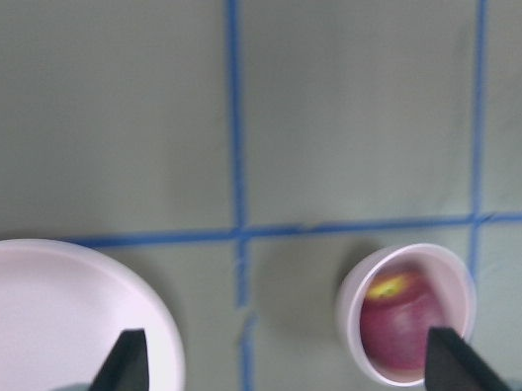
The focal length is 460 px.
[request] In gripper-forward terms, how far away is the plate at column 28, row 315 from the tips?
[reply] about 0.127m
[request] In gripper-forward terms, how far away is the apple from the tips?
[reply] about 0.216m
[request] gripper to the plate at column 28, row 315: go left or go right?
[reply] left
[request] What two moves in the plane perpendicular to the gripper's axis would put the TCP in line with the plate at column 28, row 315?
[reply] left by 0.158m / down by 0.040m
